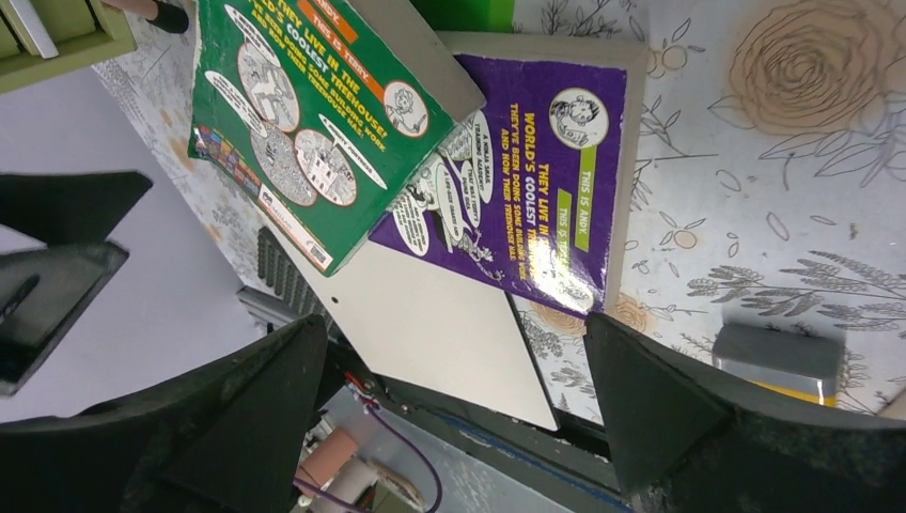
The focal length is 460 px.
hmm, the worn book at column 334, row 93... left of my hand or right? left
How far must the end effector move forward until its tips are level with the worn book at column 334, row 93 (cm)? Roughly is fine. 10
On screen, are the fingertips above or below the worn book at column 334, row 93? below
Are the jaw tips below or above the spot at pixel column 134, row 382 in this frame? above
